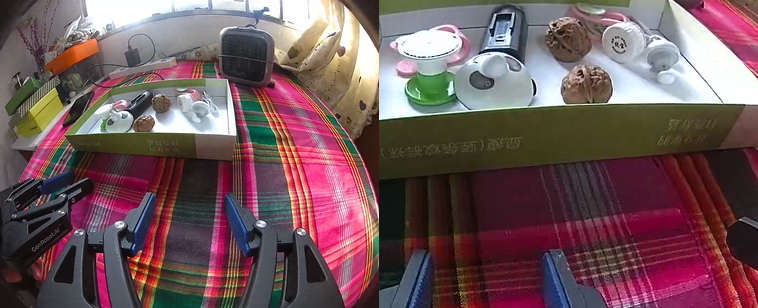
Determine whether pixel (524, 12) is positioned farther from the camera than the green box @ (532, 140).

Yep.

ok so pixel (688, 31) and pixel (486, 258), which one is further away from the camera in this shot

pixel (688, 31)

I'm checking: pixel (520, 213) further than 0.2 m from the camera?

Nope.

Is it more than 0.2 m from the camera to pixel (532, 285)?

Nope.

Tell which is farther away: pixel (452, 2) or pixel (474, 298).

pixel (452, 2)

